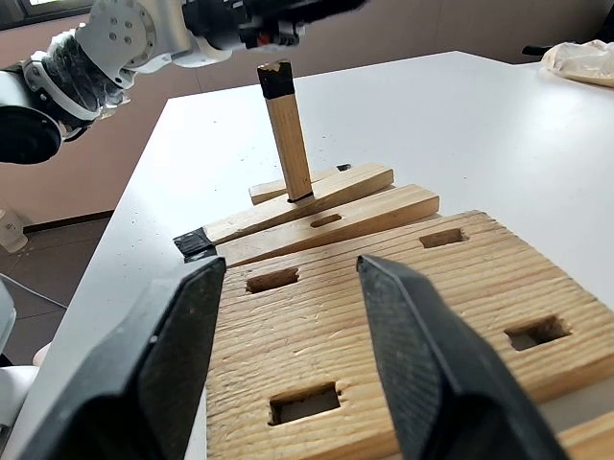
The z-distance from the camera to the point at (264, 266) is 21 cm.
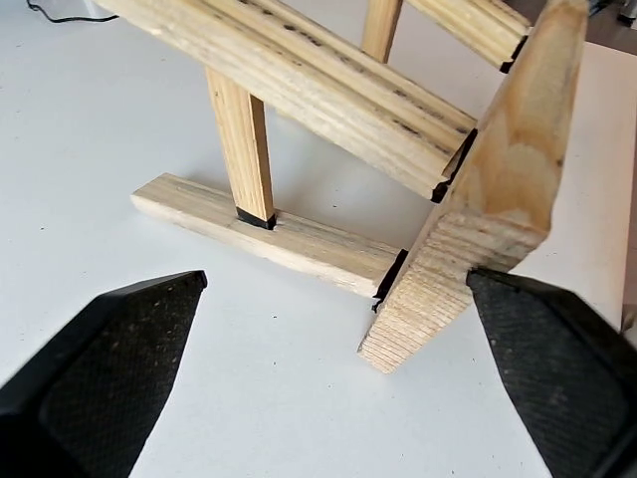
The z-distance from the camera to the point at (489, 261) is 9 cm.
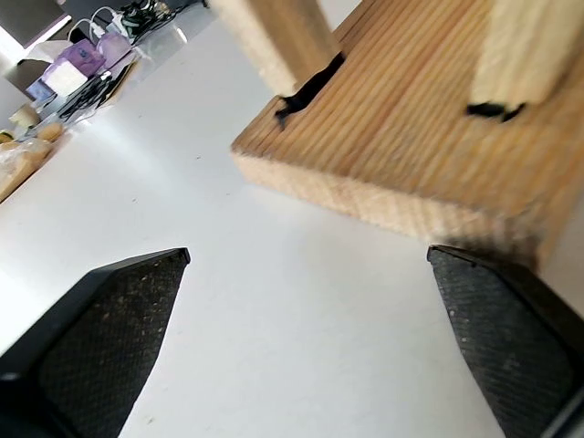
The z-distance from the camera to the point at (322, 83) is 16 cm.
